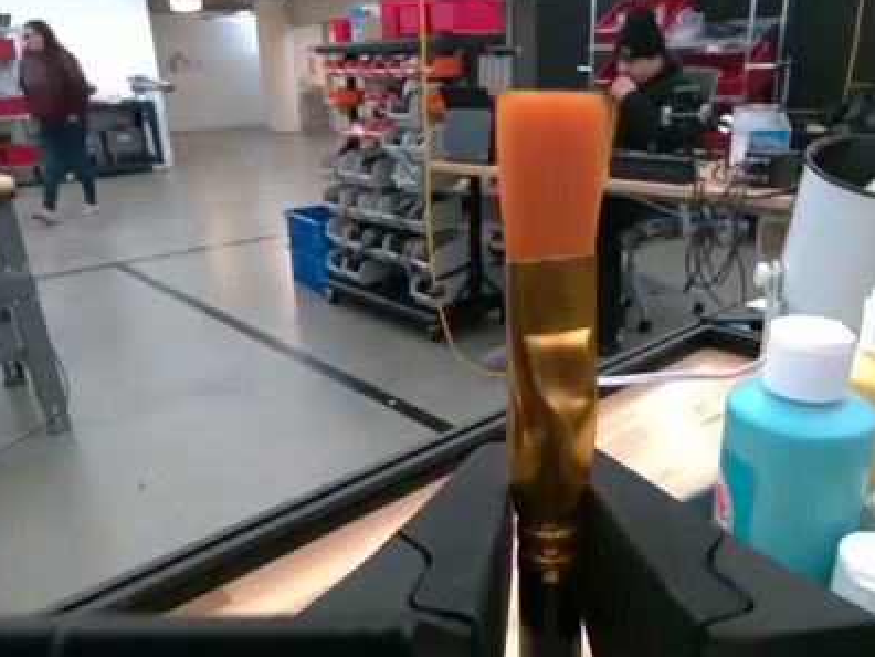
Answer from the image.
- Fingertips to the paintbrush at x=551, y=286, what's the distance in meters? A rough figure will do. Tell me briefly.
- 0.04 m, roughly.
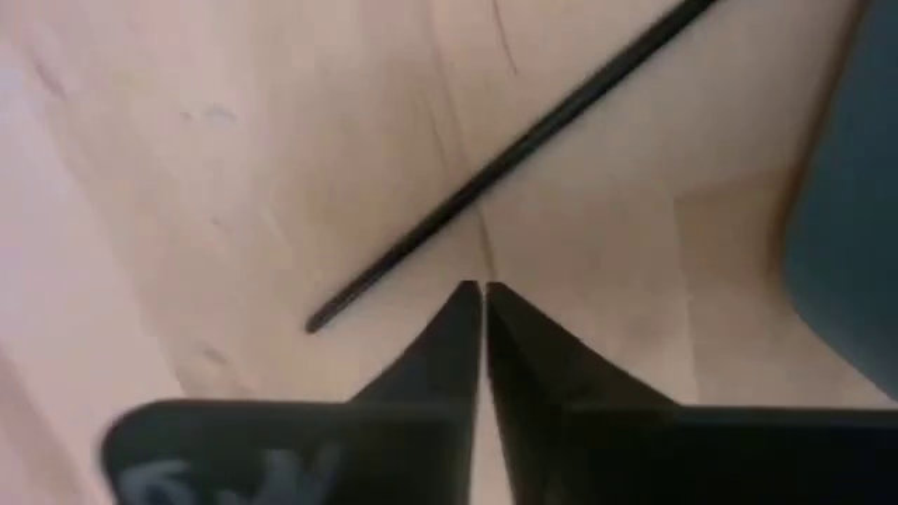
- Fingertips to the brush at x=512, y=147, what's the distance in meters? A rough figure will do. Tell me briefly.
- 0.04 m, roughly.
